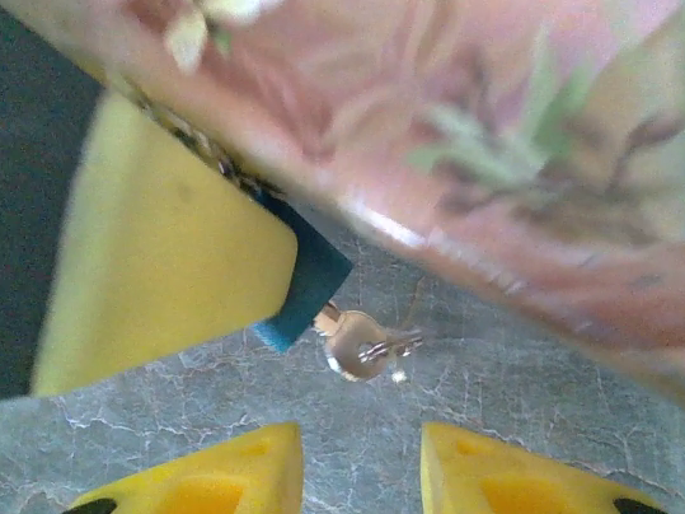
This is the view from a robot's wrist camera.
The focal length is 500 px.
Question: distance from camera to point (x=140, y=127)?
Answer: 6.3 cm

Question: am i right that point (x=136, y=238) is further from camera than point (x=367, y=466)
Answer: nope

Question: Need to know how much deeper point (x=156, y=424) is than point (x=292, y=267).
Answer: 9.6 cm

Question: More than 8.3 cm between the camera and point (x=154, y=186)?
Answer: nope

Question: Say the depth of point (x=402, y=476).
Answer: 14.5 cm

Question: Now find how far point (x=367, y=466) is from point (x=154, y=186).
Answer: 11.6 cm

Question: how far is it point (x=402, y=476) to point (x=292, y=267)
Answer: 8.9 cm

